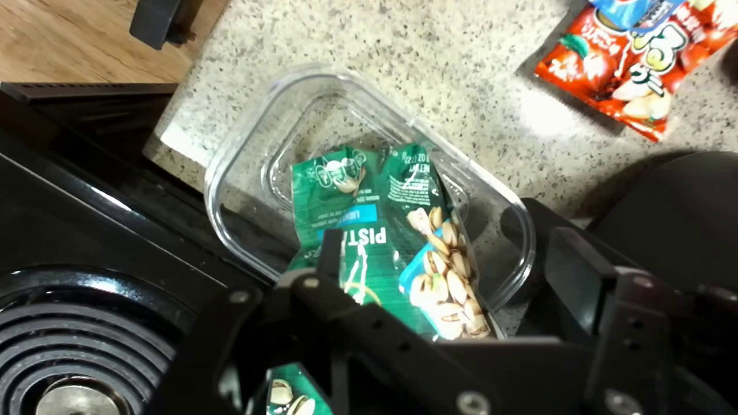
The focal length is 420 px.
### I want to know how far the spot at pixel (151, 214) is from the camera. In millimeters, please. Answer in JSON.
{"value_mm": 254}

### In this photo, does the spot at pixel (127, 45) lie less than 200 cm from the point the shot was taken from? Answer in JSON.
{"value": true}

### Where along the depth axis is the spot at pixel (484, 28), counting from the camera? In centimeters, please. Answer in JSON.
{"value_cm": 30.0}

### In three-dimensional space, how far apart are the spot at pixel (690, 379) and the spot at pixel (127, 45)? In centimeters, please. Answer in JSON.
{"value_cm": 125.4}

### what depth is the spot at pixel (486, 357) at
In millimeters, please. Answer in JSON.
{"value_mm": 92}

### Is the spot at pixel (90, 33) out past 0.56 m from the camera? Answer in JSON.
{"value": true}

